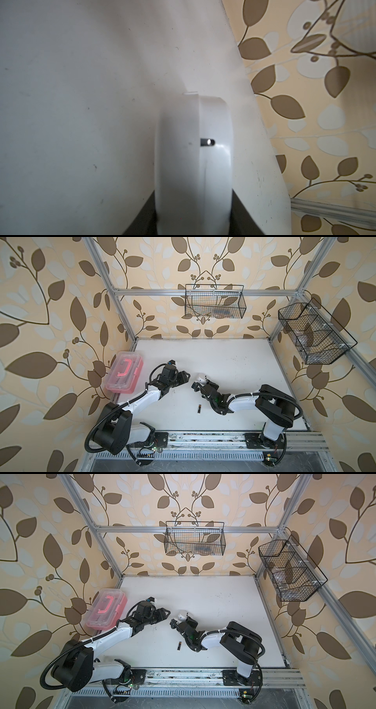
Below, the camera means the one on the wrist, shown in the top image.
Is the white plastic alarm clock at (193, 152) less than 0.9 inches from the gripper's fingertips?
No.
